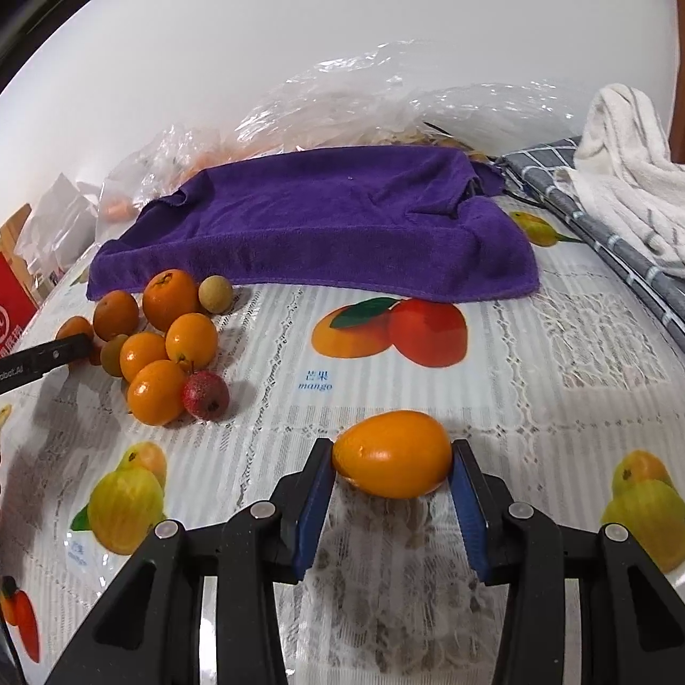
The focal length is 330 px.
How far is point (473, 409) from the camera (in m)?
0.14
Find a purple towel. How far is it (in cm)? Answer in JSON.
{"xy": [309, 199], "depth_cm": 29.2}
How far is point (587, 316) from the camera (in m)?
0.18
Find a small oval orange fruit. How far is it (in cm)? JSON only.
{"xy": [142, 349], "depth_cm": 14.5}
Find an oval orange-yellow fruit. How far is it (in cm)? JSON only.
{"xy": [398, 455], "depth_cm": 10.0}
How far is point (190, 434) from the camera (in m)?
0.14
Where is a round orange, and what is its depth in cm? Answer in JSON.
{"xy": [172, 293], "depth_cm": 17.0}
